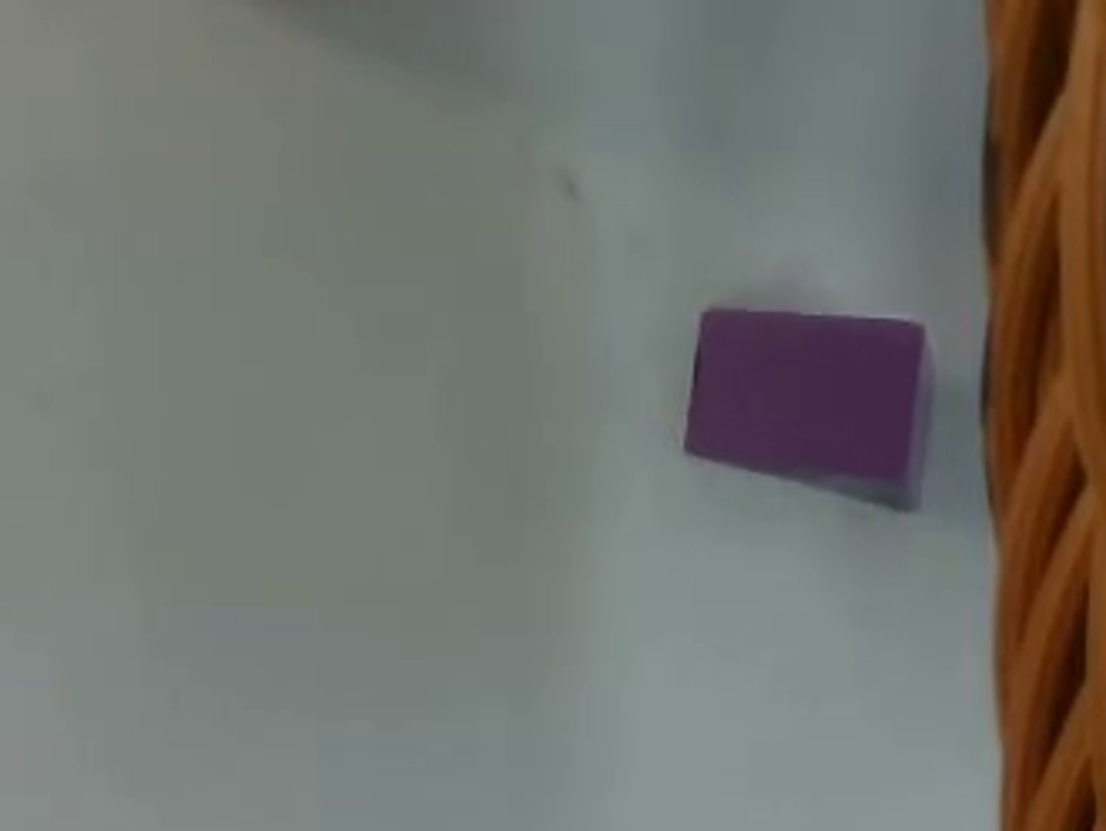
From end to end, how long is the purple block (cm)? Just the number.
5
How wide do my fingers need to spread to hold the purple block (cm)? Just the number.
3
